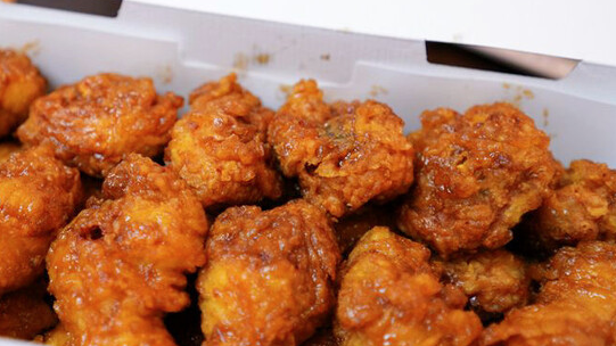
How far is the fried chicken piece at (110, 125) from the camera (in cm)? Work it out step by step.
Edge pixels: (19, 125), (173, 125)
Physical size ≈ 6.1 cm
Apparent size = 173 − 19 = 154 px
Focal length ≈ 750 px
Depth = focal length × physical size ÷ apparent size = 750 × 6.1 ÷ 154 = 29.7 cm
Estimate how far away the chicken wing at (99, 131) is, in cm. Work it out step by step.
Edge pixels: (19, 125), (174, 125)
Physical size ≈ 6.1 cm
Apparent size = 174 − 19 = 155 px
Depth = focal length × physical size ÷ apparent size = 750 × 6.1 ÷ 155 = 29.5 cm
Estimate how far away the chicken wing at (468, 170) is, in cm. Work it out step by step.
Edge pixels: (415, 173), (559, 173)
Physical size ≈ 5.3 cm
Apparent size = 559 − 415 = 144 px
Depth = focal length × physical size ÷ apparent size = 750 × 5.3 ÷ 144 = 27.6 cm
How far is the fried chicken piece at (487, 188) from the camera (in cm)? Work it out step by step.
Edge pixels: (414, 179), (557, 179)
Physical size ≈ 5.2 cm
Apparent size = 557 − 414 = 143 px
Depth = focal length × physical size ÷ apparent size = 750 × 5.2 ÷ 143 = 27.3 cm
